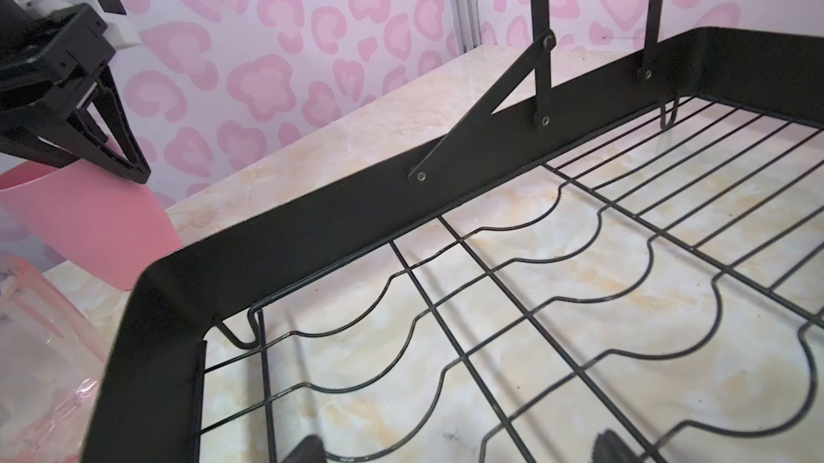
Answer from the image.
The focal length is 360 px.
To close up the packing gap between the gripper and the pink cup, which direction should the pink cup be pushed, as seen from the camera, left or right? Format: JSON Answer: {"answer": "right"}
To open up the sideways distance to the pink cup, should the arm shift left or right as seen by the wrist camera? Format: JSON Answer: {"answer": "right"}
